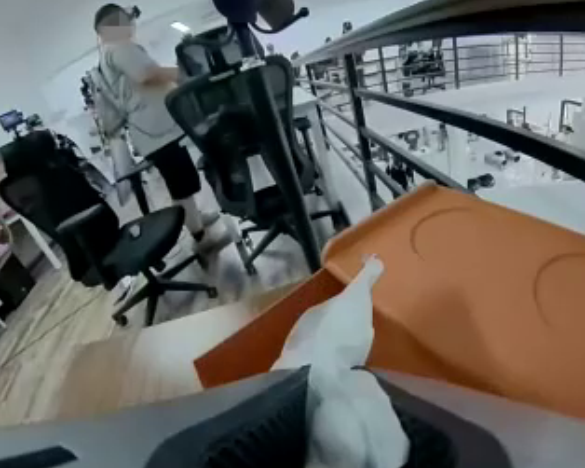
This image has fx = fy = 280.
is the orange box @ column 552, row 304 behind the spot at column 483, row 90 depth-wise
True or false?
false
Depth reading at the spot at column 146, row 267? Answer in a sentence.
From where the picture was taken, the spot at column 146, row 267 is about 4.0 feet away.
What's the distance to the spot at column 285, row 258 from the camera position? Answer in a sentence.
The estimated depth of the spot at column 285, row 258 from the camera is 5.6 feet.
